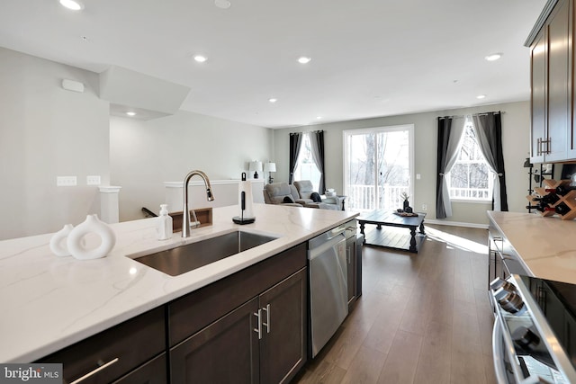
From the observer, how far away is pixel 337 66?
3.44 meters

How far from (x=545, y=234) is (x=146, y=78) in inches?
187

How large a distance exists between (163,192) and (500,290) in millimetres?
5762

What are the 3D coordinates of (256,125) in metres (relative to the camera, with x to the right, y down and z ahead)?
(-0.96, -2.06, 7.86)

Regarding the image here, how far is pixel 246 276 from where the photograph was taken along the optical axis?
44.3 inches

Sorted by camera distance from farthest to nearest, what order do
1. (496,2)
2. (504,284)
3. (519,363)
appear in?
(496,2) → (504,284) → (519,363)

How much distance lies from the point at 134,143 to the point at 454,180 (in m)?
7.02

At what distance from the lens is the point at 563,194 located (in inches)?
82.5

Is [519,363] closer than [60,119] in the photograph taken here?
Yes

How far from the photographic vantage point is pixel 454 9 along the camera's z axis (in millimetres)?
2244

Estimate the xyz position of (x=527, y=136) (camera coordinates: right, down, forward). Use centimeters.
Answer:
(484, -113, 514)

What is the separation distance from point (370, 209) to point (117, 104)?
237 inches

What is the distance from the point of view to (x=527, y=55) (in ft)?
10.1

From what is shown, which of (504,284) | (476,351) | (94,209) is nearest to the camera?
(504,284)

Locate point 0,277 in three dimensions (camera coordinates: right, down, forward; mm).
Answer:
(-1055, 314, 934)

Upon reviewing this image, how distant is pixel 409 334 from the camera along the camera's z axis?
2.02m

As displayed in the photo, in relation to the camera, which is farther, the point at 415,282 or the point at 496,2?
the point at 415,282

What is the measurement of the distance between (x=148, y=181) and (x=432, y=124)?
6.51m

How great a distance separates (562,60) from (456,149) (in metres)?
4.57

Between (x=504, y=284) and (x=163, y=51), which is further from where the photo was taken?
(x=163, y=51)

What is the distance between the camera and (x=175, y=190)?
16.2 feet

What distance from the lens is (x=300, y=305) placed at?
1525mm

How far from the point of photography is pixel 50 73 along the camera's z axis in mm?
3318
